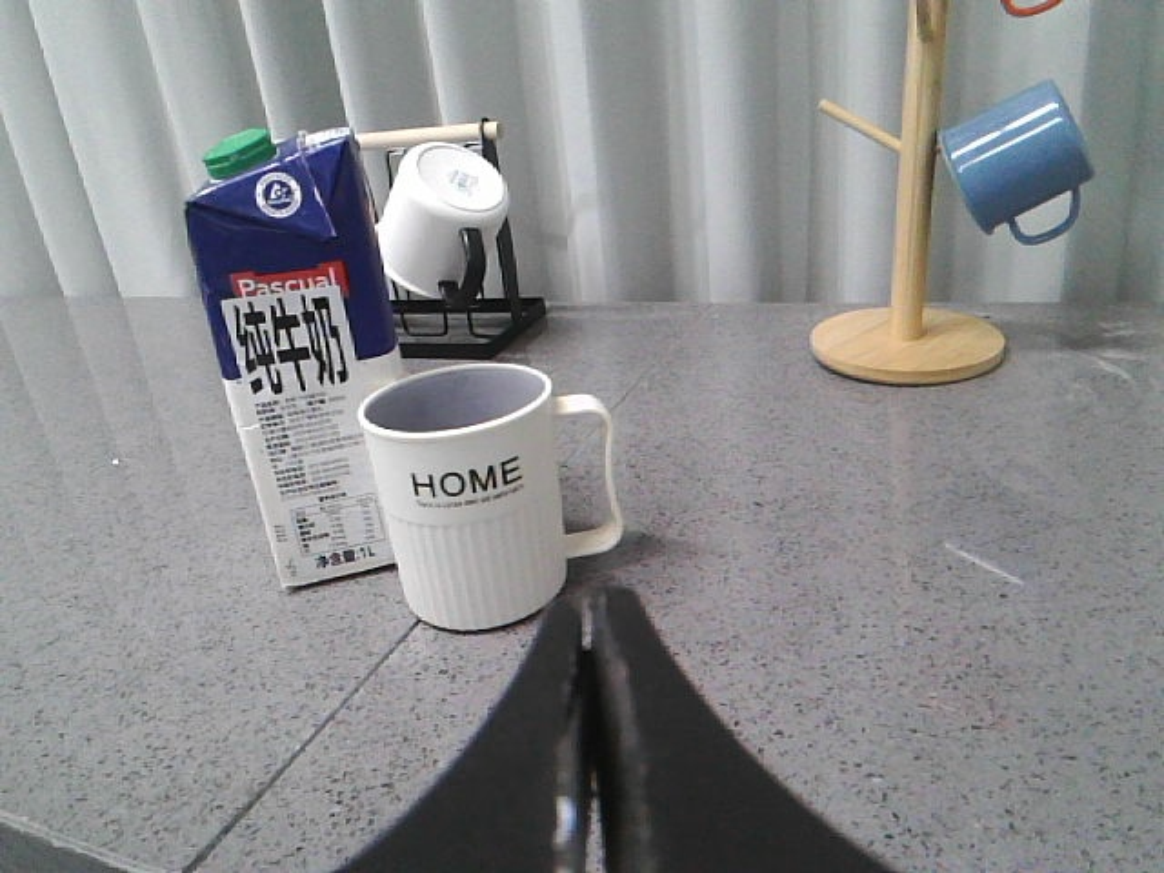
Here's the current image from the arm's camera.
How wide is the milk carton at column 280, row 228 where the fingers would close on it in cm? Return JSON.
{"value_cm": 7.6}
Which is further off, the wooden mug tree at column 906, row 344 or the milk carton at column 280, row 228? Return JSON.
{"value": "wooden mug tree"}
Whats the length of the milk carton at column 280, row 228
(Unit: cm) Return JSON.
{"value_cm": 20.9}
